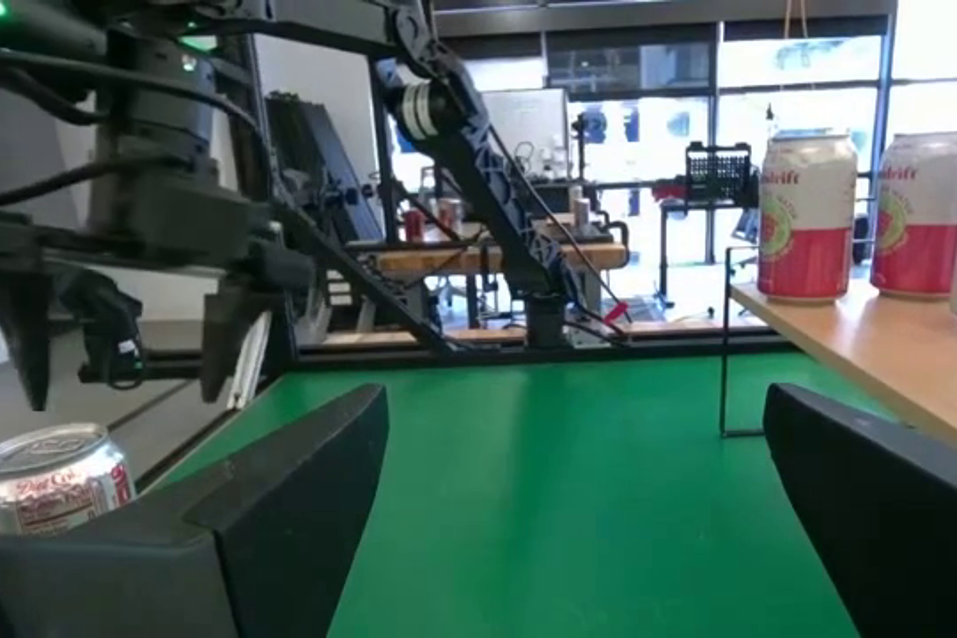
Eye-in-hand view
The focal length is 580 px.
[request] Which side of the silver Diet Coke can at (52,472), right or left, should a spoon go if it must sit between the silver Diet Coke can at (52,472) and the pink-labelled can at (809,178) in the picture?
1) right 2) left
[reply] 1)
[request] Cutting a strip off one side of this photo to lose the silver Diet Coke can at (52,472) but keep the pink-labelled can at (809,178), which side should I cut, left or right?
1) left 2) right
[reply] 1)
